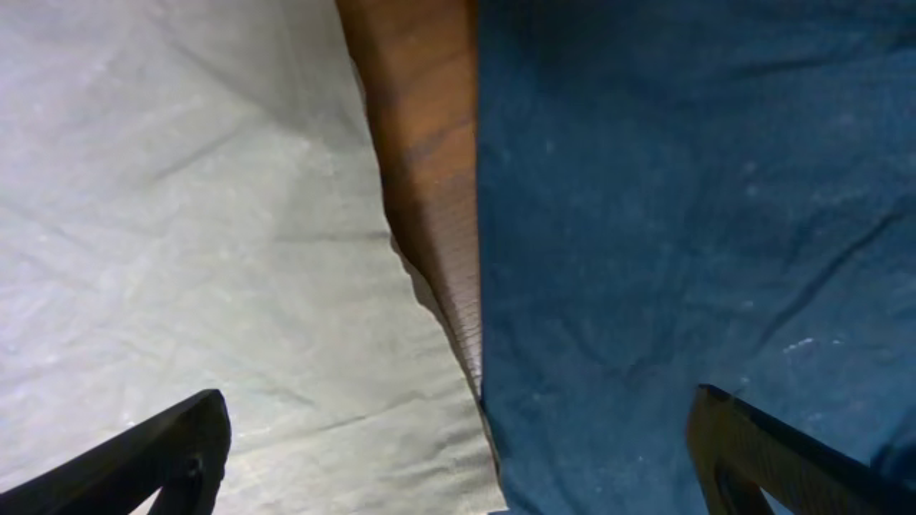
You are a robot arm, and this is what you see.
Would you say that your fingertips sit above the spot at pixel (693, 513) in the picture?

yes

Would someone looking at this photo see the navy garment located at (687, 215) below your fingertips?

no

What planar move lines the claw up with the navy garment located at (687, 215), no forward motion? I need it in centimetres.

right by 9.5 cm and up by 0.8 cm

